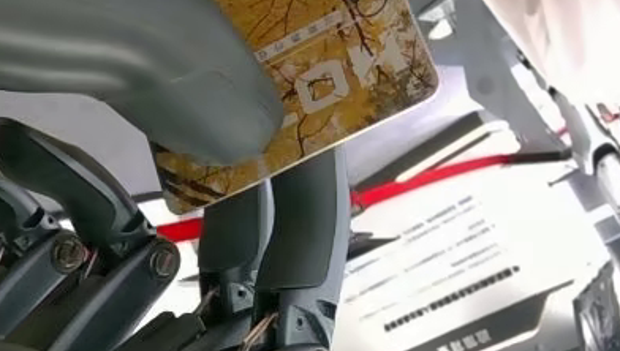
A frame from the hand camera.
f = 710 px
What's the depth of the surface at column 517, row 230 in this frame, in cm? 780.6 cm.
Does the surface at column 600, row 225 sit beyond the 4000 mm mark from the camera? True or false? True.
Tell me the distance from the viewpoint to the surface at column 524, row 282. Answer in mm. 7779 mm.
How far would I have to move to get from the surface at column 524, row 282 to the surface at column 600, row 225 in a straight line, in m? 0.993 m.
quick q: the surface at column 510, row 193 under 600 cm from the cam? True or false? False.
